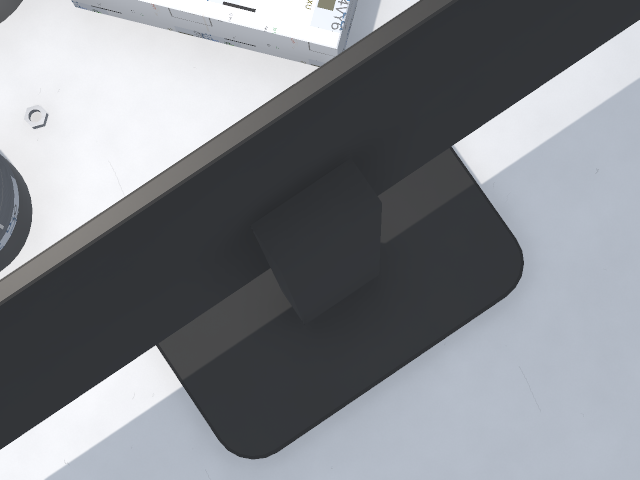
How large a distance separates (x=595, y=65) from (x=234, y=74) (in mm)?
227

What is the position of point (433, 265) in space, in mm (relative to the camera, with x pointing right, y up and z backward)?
(70, -16, -1011)

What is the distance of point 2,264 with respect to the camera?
1.018m

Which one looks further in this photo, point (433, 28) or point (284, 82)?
point (284, 82)

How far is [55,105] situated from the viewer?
3.423 ft

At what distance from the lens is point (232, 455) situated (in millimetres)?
1009

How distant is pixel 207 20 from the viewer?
3.271 feet

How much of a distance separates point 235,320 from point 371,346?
0.085 meters

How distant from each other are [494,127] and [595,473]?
0.222m

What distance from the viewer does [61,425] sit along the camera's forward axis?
3.328 ft

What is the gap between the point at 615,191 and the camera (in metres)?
1.025

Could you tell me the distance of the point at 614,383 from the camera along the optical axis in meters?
1.008

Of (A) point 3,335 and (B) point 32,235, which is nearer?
(A) point 3,335

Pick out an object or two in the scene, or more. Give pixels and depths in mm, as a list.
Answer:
- monitor (305, 230): 744 mm

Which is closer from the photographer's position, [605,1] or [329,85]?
[329,85]

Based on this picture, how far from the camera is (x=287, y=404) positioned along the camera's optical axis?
1.002 meters

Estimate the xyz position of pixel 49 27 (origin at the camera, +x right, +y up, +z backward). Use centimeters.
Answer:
(-17.2, 13.5, -105.1)

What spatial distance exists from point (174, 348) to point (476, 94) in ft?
0.960
